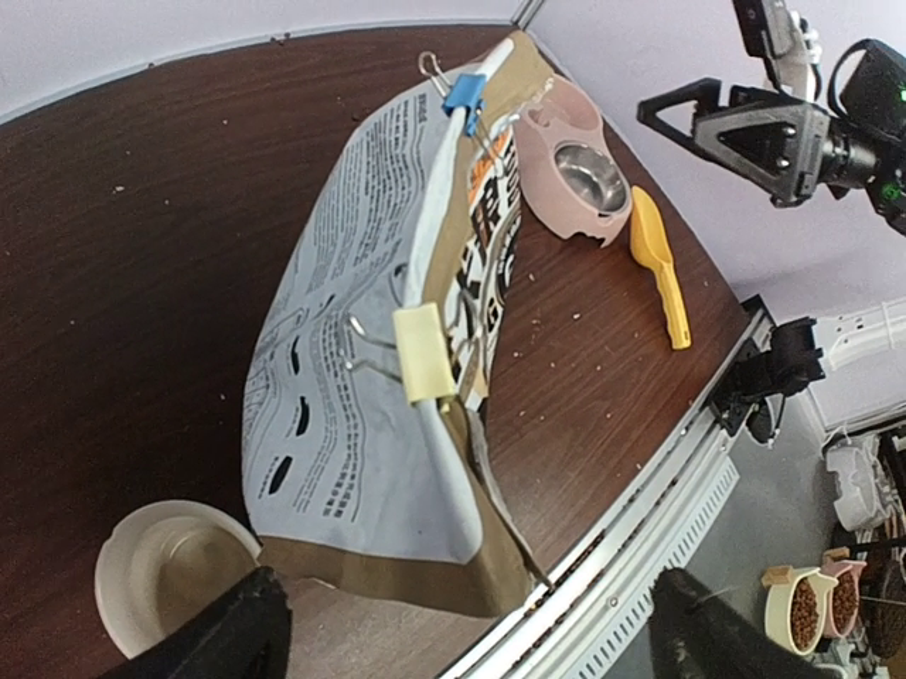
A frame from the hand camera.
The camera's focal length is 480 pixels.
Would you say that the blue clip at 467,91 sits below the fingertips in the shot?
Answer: No.
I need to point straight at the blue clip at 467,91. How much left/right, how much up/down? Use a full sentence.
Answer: To point right at the blue clip at 467,91, I need to shift 0.1 centimetres to the left and 11.2 centimetres up.
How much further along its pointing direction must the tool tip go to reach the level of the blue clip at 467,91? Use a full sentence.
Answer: Ignoring sideways offset, the blue clip at 467,91 is ahead of the fingertips along the approach axis by 13.2 centimetres.
